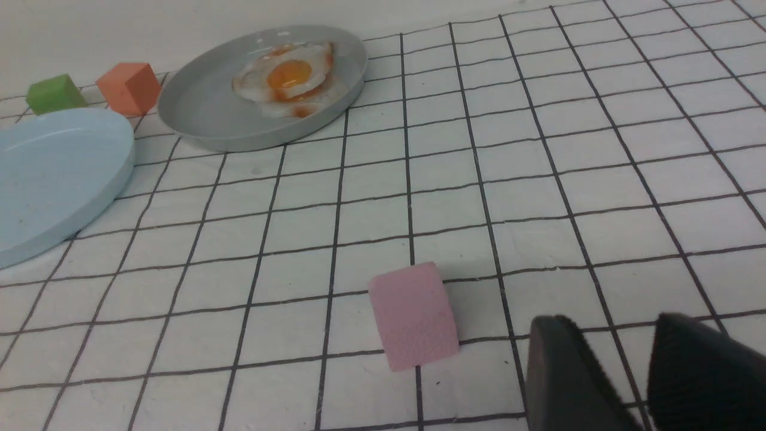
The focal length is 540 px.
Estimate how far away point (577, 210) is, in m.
0.325
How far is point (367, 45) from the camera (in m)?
0.533
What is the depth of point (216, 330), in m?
0.307
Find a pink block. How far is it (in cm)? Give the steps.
Pixel: (408, 294)
Edges: (400, 269), (426, 362)
Apparent size = √((426 − 400)² + (362 − 269)²) = 97 px
Actual size ≈ 4.7 cm
Depth = focal length × actual size / apparent size = 540 × 4.7 / 97 = 26.2 cm
